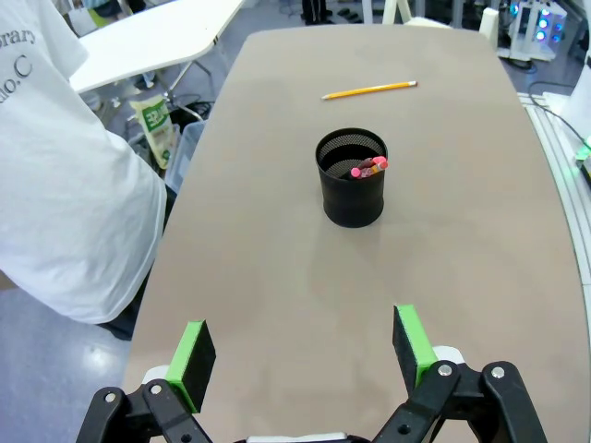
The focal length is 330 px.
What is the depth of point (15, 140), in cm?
32.0
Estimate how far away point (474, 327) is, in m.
0.34
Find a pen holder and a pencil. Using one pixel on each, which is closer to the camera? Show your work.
Pen holder: pixel (354, 202), depth ~ 38.8 cm
Pencil: pixel (407, 83), depth ~ 55.7 cm
Depths: 38.8 < 55.7
Closer to the camera: pen holder
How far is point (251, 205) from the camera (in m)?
0.48
